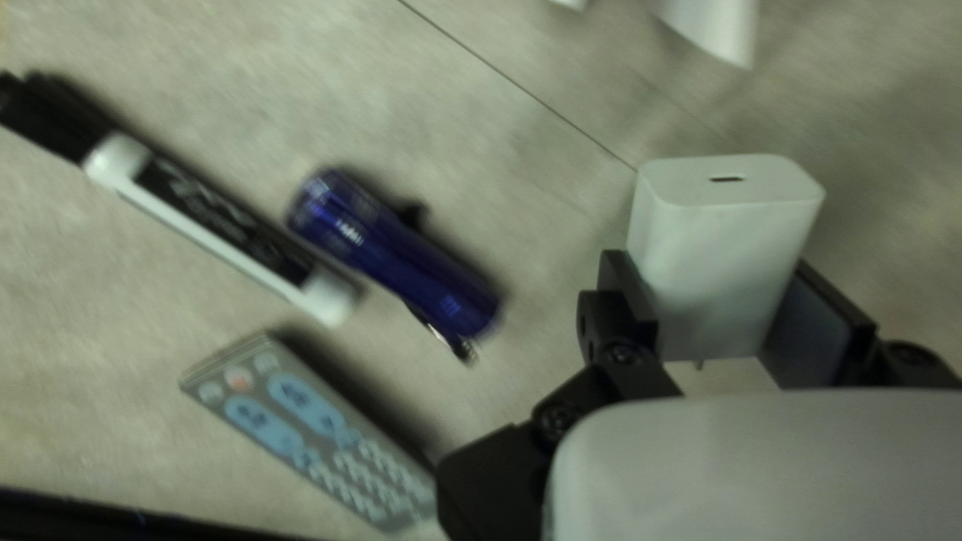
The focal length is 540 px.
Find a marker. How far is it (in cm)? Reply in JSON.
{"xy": [45, 113], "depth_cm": 14.4}
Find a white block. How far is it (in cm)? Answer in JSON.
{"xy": [726, 207], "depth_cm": 12.7}
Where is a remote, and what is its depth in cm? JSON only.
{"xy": [255, 383], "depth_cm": 21.7}
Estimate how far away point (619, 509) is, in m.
0.067
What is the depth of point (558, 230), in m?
0.210
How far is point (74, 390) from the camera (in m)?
0.235
